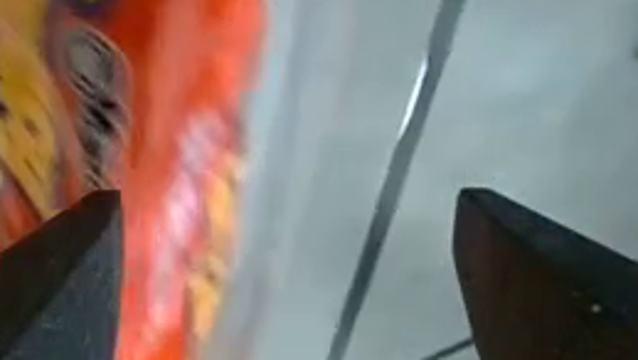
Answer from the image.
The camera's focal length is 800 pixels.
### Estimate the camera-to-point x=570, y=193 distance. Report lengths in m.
2.37 m

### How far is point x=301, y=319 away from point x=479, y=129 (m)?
0.56 m

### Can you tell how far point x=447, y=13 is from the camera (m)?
1.44 m

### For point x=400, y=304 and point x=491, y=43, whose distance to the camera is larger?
point x=400, y=304

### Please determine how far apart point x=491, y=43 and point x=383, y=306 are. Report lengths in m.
0.72 m

